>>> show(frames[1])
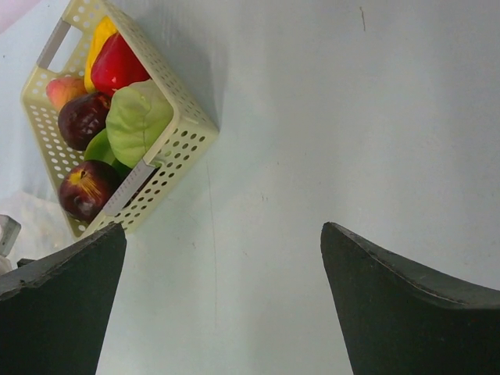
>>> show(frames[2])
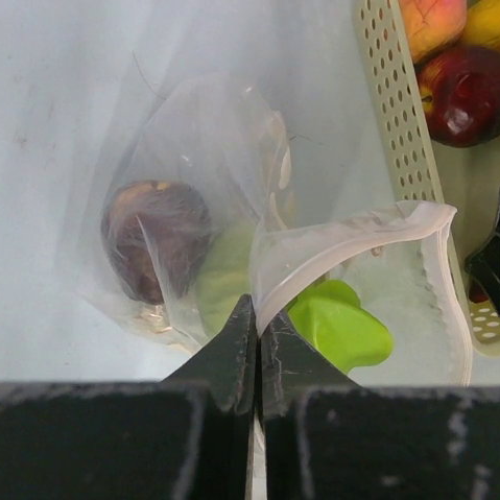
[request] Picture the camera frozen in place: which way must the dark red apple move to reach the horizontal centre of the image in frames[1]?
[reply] Right
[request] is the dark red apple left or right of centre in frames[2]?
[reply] Right
